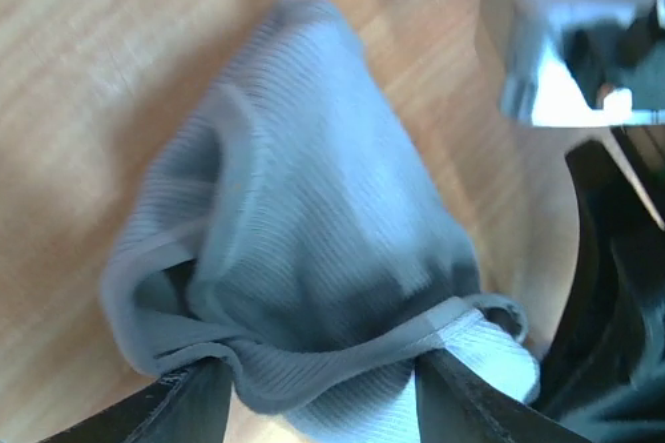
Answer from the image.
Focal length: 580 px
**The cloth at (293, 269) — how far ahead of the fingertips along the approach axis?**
1.0cm

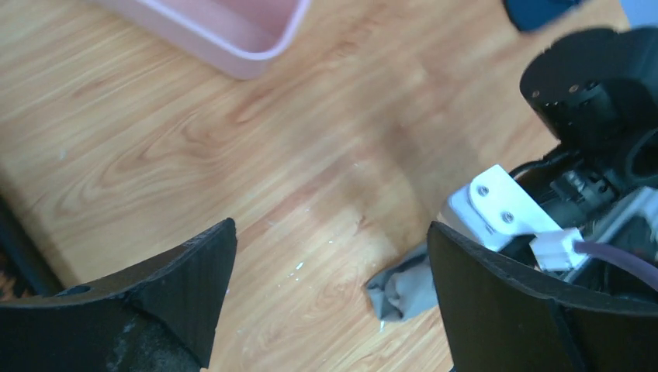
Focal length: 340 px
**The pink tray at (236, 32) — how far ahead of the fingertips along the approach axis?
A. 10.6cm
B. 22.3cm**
B.

